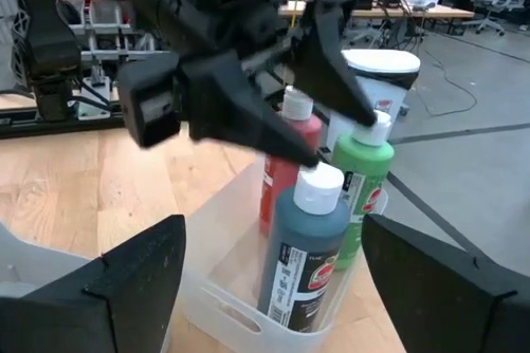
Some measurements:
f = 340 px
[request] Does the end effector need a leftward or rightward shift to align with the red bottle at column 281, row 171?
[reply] right
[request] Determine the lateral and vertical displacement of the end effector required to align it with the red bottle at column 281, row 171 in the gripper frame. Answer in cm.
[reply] right: 2.9 cm and down: 6.2 cm
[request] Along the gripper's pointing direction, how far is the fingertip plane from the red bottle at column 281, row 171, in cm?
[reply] 21.2 cm
